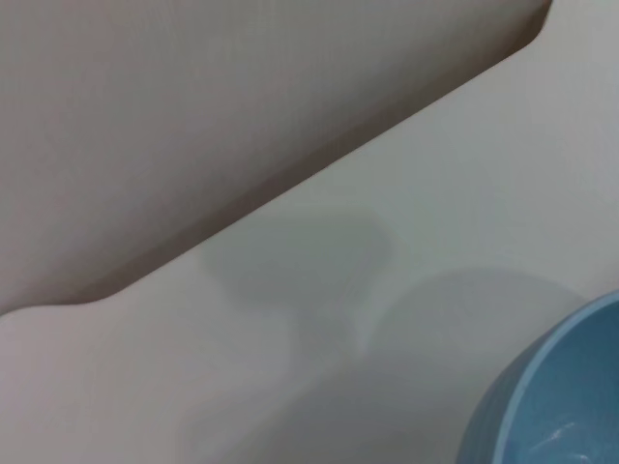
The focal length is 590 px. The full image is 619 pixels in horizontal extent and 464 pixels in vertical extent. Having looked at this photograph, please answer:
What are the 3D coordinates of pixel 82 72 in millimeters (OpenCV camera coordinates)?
(-88, -65, 239)

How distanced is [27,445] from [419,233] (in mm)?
235

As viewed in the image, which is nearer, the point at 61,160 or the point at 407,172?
the point at 61,160

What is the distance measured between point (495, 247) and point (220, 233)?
15.7 cm

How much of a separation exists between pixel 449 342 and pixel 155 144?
182 millimetres

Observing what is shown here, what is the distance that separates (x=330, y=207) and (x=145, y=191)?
0.105 metres

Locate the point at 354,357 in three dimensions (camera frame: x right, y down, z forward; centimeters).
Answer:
(2.7, 6.4, 30.9)

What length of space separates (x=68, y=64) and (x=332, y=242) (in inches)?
6.58

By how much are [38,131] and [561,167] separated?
280mm

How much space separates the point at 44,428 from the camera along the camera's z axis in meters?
0.305

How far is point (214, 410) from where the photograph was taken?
303 millimetres

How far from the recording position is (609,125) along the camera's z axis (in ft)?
1.173

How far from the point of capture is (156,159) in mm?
305

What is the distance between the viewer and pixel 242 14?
0.263 metres

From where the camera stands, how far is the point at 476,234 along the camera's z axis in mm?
334

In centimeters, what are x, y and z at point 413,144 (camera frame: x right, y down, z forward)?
(6.7, -5.5, 36.1)

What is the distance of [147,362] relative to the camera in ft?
1.034

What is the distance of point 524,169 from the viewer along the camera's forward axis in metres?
0.349

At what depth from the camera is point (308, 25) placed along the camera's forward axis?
29.4 cm
